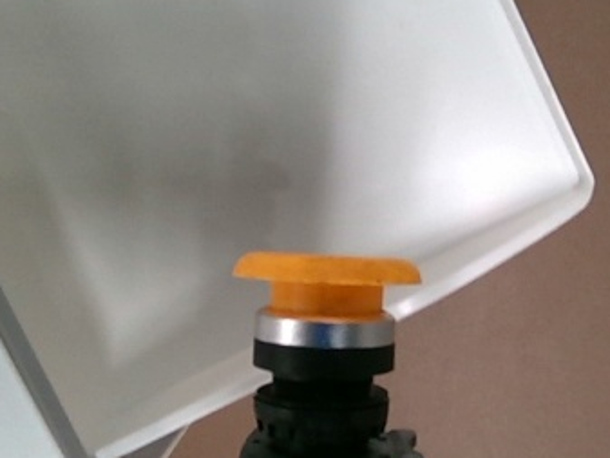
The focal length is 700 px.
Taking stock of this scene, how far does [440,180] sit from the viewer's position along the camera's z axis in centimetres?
26.9

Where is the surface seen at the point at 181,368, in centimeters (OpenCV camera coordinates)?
(-4.7, 5.4, 27.2)

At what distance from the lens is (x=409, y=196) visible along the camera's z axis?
270 mm

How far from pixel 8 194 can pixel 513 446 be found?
14.42 inches

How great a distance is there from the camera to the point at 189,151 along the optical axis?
27.4 cm

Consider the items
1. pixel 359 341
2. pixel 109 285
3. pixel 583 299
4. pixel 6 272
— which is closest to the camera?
pixel 359 341

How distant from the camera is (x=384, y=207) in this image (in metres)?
0.271

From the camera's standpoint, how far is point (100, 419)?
0.244 metres

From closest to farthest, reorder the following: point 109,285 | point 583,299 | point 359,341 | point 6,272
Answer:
point 359,341 → point 6,272 → point 109,285 → point 583,299

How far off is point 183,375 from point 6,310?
79mm

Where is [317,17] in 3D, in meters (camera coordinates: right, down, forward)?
(0.005, -0.079, 0.269)

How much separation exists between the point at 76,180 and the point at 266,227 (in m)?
0.074

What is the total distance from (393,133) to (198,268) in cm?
9.2

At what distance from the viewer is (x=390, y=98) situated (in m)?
0.269

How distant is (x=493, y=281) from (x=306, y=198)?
24.2 cm

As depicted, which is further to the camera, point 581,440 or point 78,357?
point 581,440

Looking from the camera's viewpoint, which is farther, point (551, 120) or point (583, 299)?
point (583, 299)

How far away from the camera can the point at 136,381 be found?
0.269 meters

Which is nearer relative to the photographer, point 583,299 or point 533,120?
point 533,120

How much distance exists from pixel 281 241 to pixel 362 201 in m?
0.035

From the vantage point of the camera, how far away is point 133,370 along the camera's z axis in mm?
270

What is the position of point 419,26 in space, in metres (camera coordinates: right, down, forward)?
(0.043, -0.076, 0.267)

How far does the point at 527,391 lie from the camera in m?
0.473
